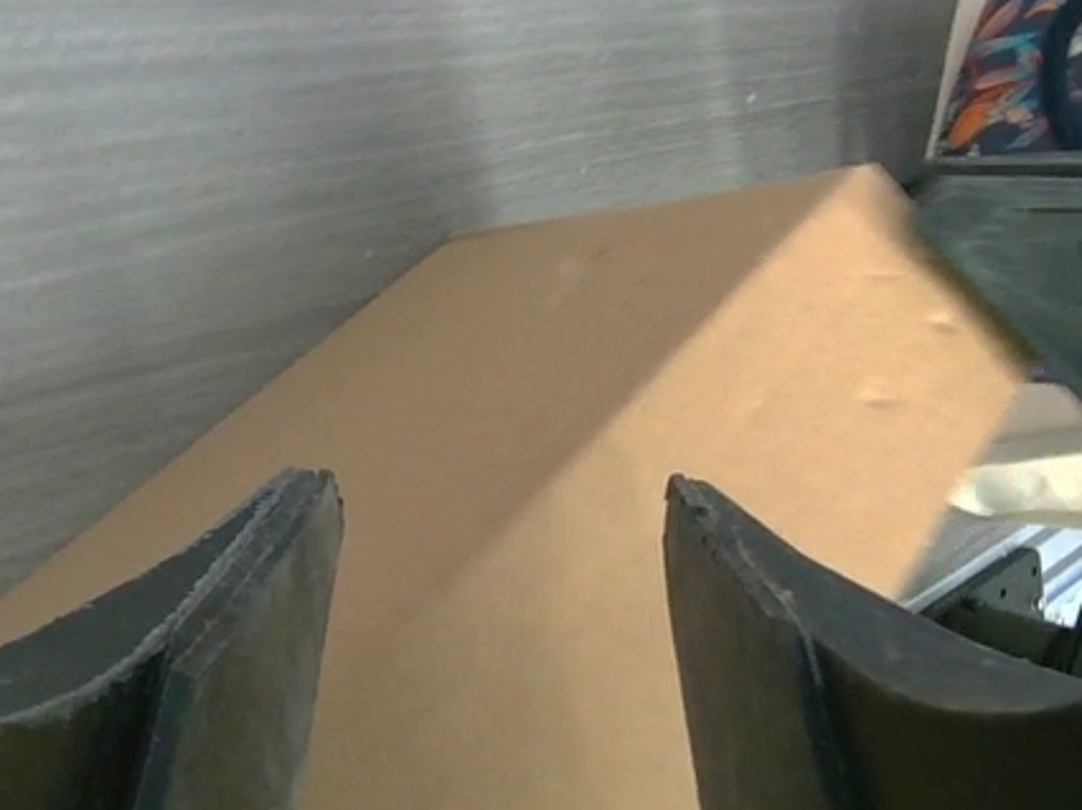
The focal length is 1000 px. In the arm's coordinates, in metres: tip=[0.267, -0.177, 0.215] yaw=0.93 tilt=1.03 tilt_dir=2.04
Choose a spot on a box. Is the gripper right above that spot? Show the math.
Box: at (763, 344)
Spot straight below the gripper: (125, 429)
Gap right in the image ≈ 0.073 m
Gap up in the image ≈ 0.023 m
Image right, in the arm's axes = (cos(yaw), sin(yaw)) = (cos(0.93), sin(0.93)) = (0.598, 0.802)
Image up, in the arm's axes = (-sin(yaw), cos(yaw)) = (-0.802, 0.598)
Move = gap right × image right + gap up × image up = 0.073 × (0.598, 0.802) + 0.023 × (-0.802, 0.598) = (0.025, 0.072) m
New position = tip + move = (0.267, -0.177) + (0.025, 0.072) = (0.292, -0.105) m
Distance to move = √(0.025² + 0.072²) = 0.076 m
Lined up (within 0.02 m)? 0.076 ≥ 0.02, so no
